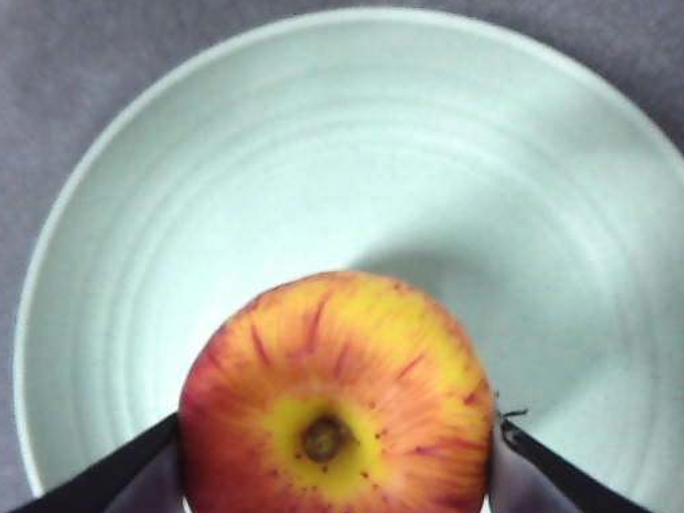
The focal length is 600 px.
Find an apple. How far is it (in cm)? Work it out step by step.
Location: (337, 404)
Opposite edges: (182, 445), (489, 425)
Size in the image = √((489 − 182)² + (445 − 425)²) = 308 px
True size ≈ 6.0 cm
Distance from the camera = focal length × true size / size in the image = 600 × 6.0 / 308 = 11.7 cm
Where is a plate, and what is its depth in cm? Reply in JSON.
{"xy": [433, 149], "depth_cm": 17.7}
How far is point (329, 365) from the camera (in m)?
0.116
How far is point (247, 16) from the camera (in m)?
0.191
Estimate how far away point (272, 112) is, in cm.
17.9
